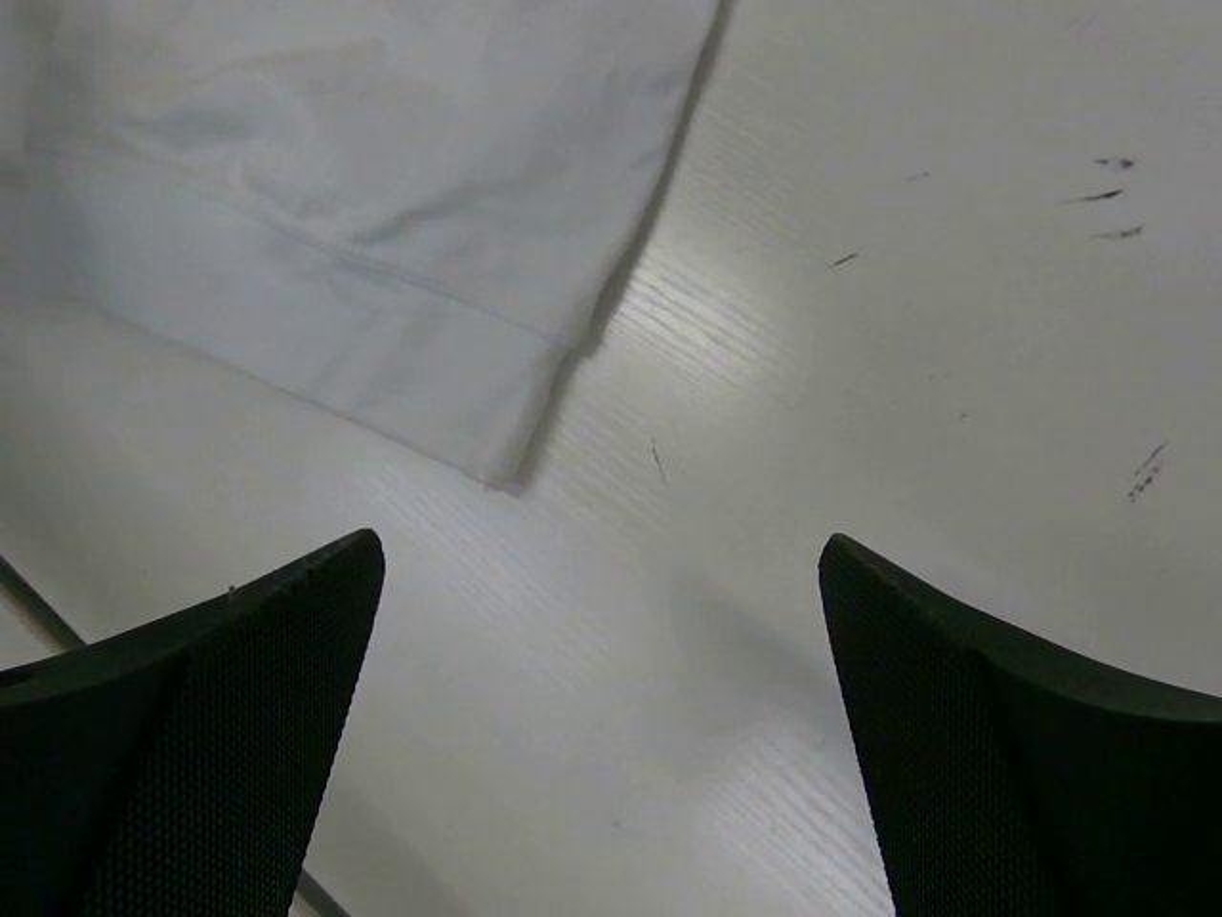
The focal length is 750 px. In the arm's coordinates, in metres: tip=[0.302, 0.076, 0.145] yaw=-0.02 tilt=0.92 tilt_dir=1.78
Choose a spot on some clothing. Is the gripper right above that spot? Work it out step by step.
Clothing: pixel (371, 201)
Where the gripper would land: (716, 511)
Offset right in the picture ≈ -0.146 m
Offset up in the picture ≈ 0.127 m
Picture right, in the arm's axes = (cos(yaw), sin(yaw)) = (cos(-0.02), sin(-0.02)) = (1.000, -0.020)
Picture up, in the arm's axes = (-sin(yaw), cos(yaw)) = (0.020, 1.000)
Move = offset right × picture right + offset up × picture up = -0.146 × (1.000, -0.020) + 0.127 × (0.020, 1.000) = (-0.143, 0.130) m
Goal = tip + move = (0.302, 0.076) + (-0.143, 0.130) = (0.159, 0.206) m
Length of the move = √((-0.143)² + 0.130²) = 0.193 m
Lined up (within 0.02 m)? 0.193 ≥ 0.02, so no
